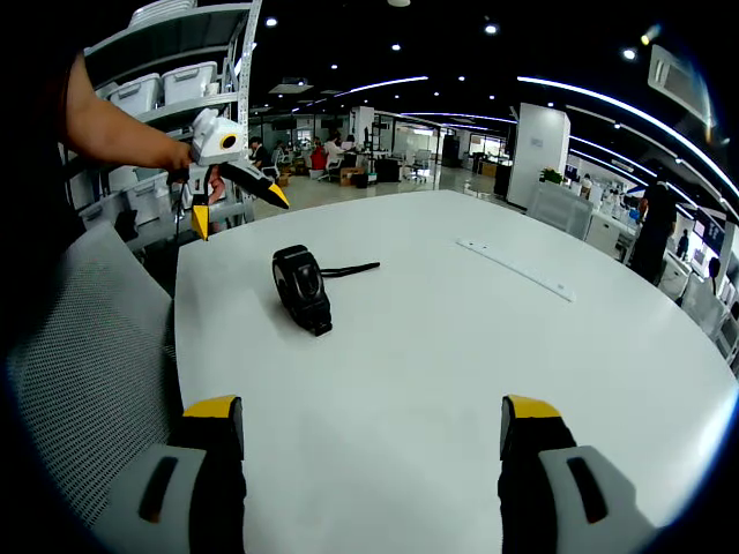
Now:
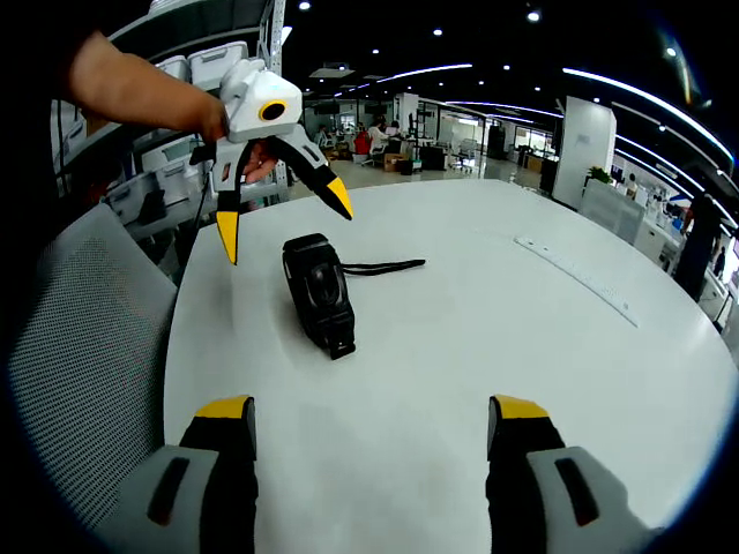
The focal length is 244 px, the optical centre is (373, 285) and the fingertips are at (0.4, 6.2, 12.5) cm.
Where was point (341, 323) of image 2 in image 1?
[321, 309]
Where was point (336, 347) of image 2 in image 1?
[318, 327]
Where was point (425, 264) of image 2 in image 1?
[380, 267]
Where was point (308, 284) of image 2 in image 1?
[297, 279]
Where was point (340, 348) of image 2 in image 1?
[322, 326]
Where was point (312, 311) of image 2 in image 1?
[299, 300]
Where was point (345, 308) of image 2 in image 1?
[323, 298]
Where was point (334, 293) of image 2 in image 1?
[315, 286]
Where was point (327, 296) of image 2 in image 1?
[311, 287]
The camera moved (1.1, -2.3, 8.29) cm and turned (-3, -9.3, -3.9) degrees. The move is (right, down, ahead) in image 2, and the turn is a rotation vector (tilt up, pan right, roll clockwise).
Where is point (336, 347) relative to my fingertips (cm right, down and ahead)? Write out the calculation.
Match in image 1: (318, 327)
Lens distortion: small
Corrected for the turn = (318, 327) rotated by (3, 9.3, 3.9) degrees = (357, 311)
Disparity in y = 311 − 347 = -36 px
Pixels from centre = 311 − 285 = 26 px
Depth = (focal length × move down − pixels from centre × move ahead) / disparity = (244 × (-2.3) − 26 × 8.29) / (-36) = (-561.2 − 215.54) / (-36) = -776.74 / (-36) = 21.6 cm
Right of the camera ≈ -3.4 cm
Down from the camera ≈ 5.7 cm
From the fingertips = (right, down, depth) − fingertips = (-3.4, 5.7, 21.6) − (0.4, 6.2, 12.5) = (-3.8, -0.5, 9.1) cm
Between the fingers? no
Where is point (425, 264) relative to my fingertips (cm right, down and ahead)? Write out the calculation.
Match in image 1: (380, 267)
Lens distortion: too large to triangulate
Depth ≈ 33.5 cm
Right of the camera = (x − centre x) × depth / focal length = (425 − 373) × 33.5 / 244 = 7.1 cm
Down from the camera = (y − centre y) × depth / focal length = (264 − 285) × 33.5 / 244 = -2.9 cm
From the fingertips = (right, down, depth) − fingertips = (7.1, -2.9, 33.5) − (0.4, 6.2, 12.5) = (6.7, -9.1, 21.0) cm
Between the fingers? no
